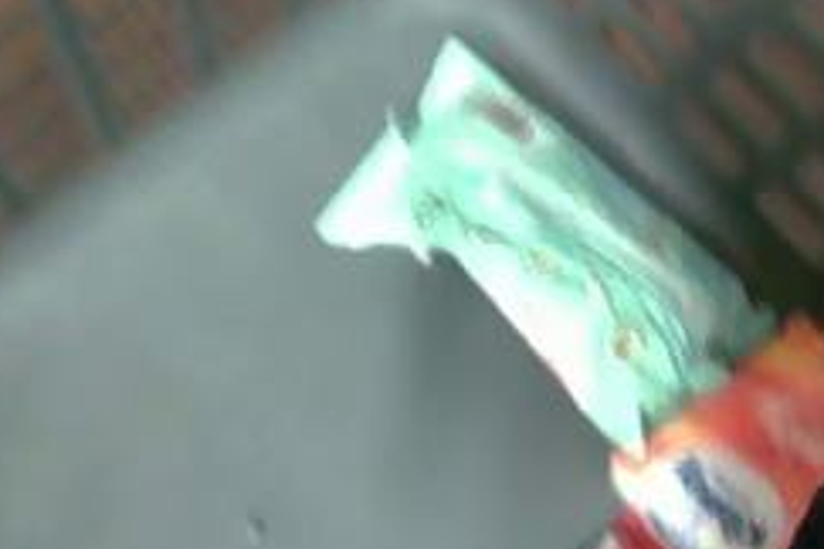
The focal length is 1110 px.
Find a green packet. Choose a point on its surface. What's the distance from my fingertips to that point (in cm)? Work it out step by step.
Where the fingertips would meet: pixel (244, 544), depth ~ 9.5 cm
Green packet: pixel (486, 188), depth ~ 31.6 cm
Ahead = object depth - fingertip depth = 31.6 - 9.5 = 22.1 cm
Right of the fingertips ~ 6.7 cm
Down from the fingertips ~ -2.4 cm
Straight-line distance = sqrt(ahead**2 + right**2 + down**2) = sqrt(22.1**2 + 6.7**2 + (-2.4)**2) = 23.2 cm
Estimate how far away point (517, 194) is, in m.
0.313
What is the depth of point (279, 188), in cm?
34.5
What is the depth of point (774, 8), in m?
0.278
